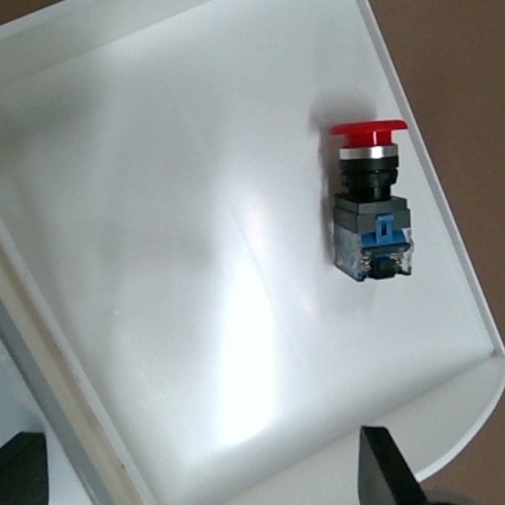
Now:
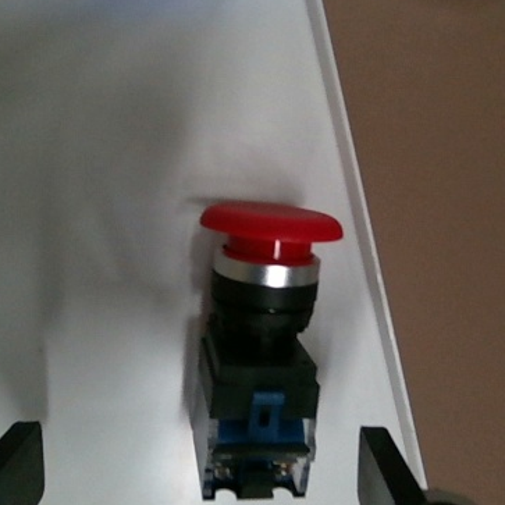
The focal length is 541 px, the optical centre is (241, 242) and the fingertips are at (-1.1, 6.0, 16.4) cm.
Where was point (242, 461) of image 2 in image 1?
[375, 257]
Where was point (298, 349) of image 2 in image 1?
[392, 195]
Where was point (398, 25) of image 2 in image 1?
[399, 3]
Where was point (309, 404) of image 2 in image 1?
[406, 220]
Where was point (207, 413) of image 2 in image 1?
[353, 234]
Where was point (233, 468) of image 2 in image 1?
[370, 262]
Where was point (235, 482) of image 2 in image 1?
[372, 271]
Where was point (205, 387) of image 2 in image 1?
[346, 225]
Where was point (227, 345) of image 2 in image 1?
[357, 195]
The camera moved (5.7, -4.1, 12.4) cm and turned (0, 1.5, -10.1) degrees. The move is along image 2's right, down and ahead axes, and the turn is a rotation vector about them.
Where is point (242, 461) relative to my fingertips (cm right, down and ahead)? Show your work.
In image 1: (375, 257)
Lens distortion: small
With the camera's turn undone = (375, 257) rotated by (0, -1.5, 10.1) degrees = (355, 279)
Parallax in y = 279 − 461 = -182 px
Pixels from centre = 279 − 242 = 37 px
Depth = (focal length × move down − pixels from centre × move ahead) ÷ parallax = (541 × (-4.1) − 37 × 12.4) ÷ (-182) = (-2218.1 − 458.8) ÷ (-182) = -2676.9 ÷ (-182) = 14.7 cm
Right of the camera = (x − centre x) × depth ÷ focal length = (242 − 241) × 14.7 ÷ 541 = 0.0 cm
Down from the camera = (y − centre y) × depth ÷ focal length = (461 − 242) × 14.7 ÷ 541 = 6.0 cm
From the fingertips = (right, down, depth) − fingertips = (0.0, 6.0, 14.7) − (-1.1, 6.0, 16.4) = (1.1, 0.0, -1.7) cm
Would the fingertips close on that exact spot? yes
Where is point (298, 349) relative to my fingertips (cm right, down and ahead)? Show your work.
In image 1: (392, 195)
Lens distortion: small
With the camera's turn undone = (392, 195) rotated by (0, -1.5, 10.1) degrees = (383, 221)
Parallax in y = 221 − 349 = -128 px
Pixels from centre = 221 − 242 = -21 px
Depth = (focal length × move down − pixels from centre × move ahead) ÷ parallax = (541 × (-4.1) − (-21) × 12.4) ÷ (-128) = (-2218.1 − (-260.4)) ÷ (-128) = -1957.7 ÷ (-128) = 15.3 cm
Right of the camera = (x − centre x) × depth ÷ focal length = (298 − 241) × 15.3 ÷ 541 = 1.6 cm
Down from the camera = (y − centre y) × depth ÷ focal length = (349 − 242) × 15.3 ÷ 541 = 3.0 cm
From the fingertips = (right, down, depth) − fingertips = (1.6, 3.0, 15.3) − (-1.1, 6.0, 16.4) = (2.7, -3.0, -1.1) cm
Would the fingertips close on that exact spot? no
